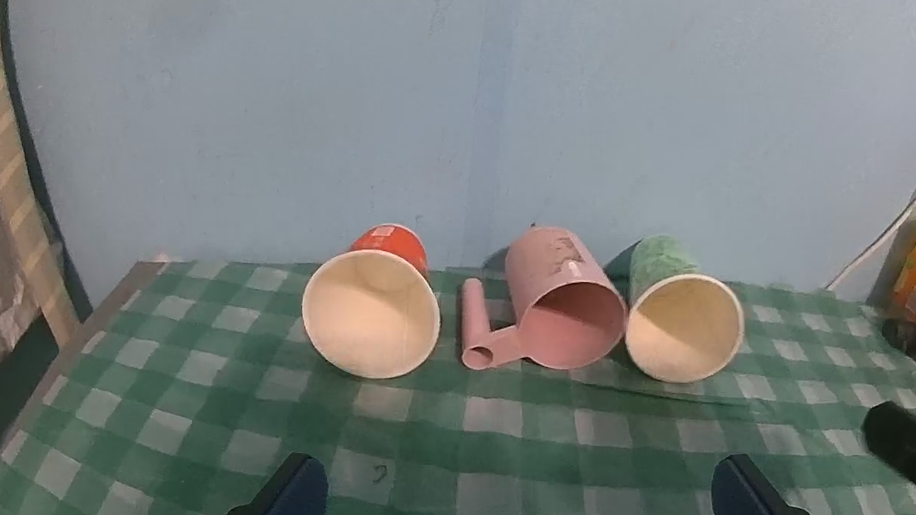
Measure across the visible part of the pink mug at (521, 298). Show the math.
True size ~ 12.1 cm
Endpoints: (461, 298), (621, 298)
Size in the image = 621 - 461 = 160 px
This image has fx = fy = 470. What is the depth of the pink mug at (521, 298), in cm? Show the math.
Distance from the camera = focal length * true size / size in the image = 470 * 12.1 / 160 = 35.5 cm
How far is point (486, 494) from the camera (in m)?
0.238
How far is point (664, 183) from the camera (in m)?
0.394
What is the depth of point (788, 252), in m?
0.449
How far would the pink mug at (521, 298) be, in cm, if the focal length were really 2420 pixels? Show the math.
Distance from the camera = focal length * true size / size in the image = 2420 * 12.1 / 160 = 183.0 cm
